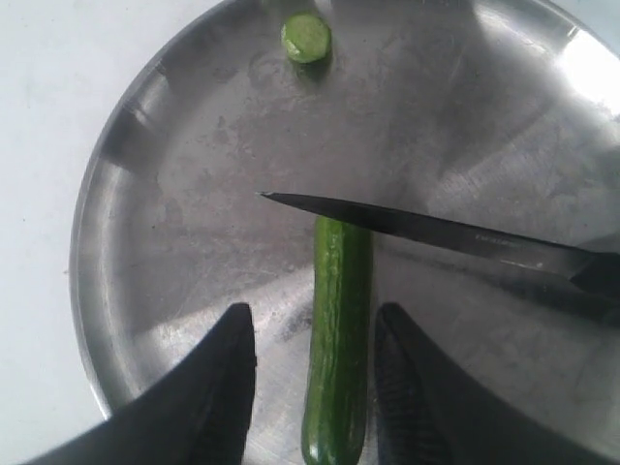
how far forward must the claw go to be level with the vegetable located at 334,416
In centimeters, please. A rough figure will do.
Roughly 3 cm ahead of the tips.
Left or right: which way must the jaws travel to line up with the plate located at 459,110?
Right for the plate located at 459,110.
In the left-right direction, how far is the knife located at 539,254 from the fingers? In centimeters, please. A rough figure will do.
8 cm to the right, approximately.
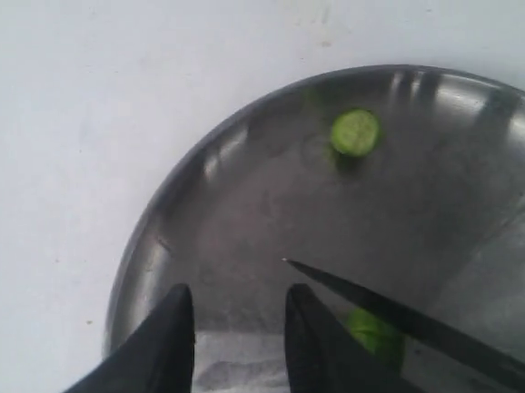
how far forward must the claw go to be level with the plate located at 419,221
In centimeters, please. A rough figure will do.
Roughly 9 cm ahead of the tips.
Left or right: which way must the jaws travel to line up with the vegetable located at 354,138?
Right for the vegetable located at 354,138.
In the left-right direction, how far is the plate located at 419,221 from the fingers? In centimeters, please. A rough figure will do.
9 cm to the right, approximately.
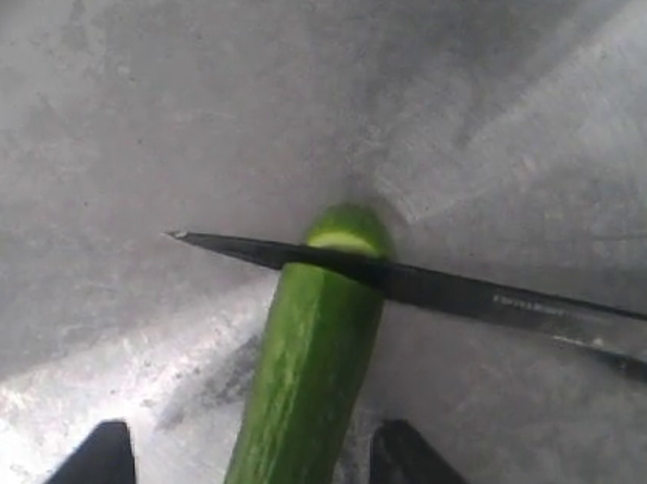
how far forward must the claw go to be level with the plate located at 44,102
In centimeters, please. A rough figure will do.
Roughly 10 cm ahead of the tips.
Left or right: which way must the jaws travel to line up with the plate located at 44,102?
Left for the plate located at 44,102.
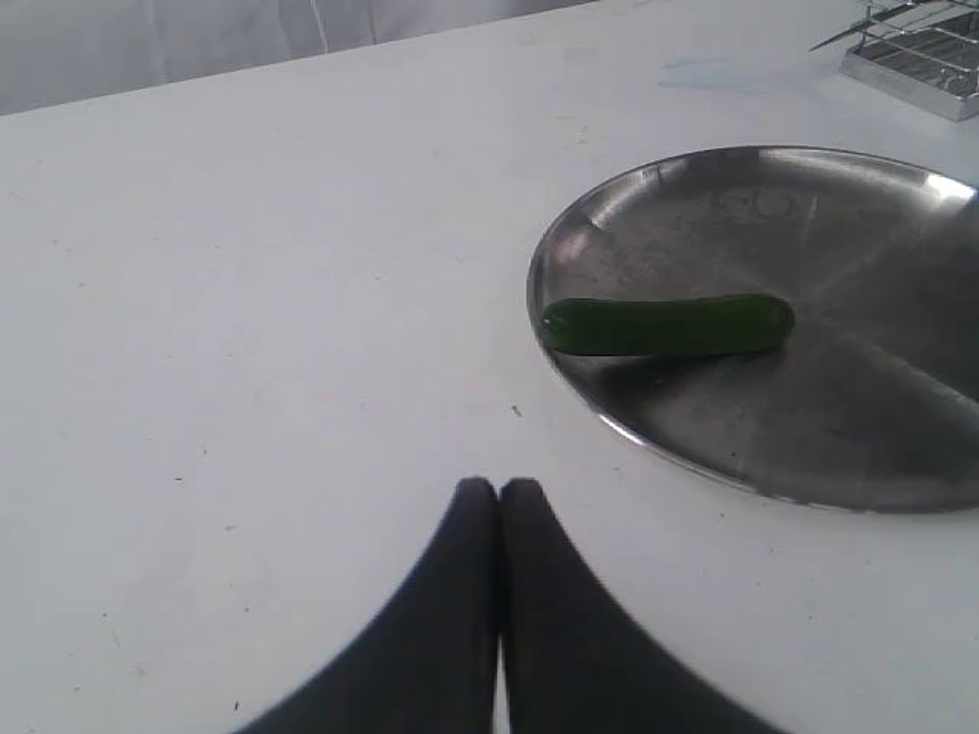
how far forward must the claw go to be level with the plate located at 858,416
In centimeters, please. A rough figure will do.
Roughly 16 cm ahead of the tips.
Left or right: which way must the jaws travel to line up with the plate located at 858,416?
Right for the plate located at 858,416.
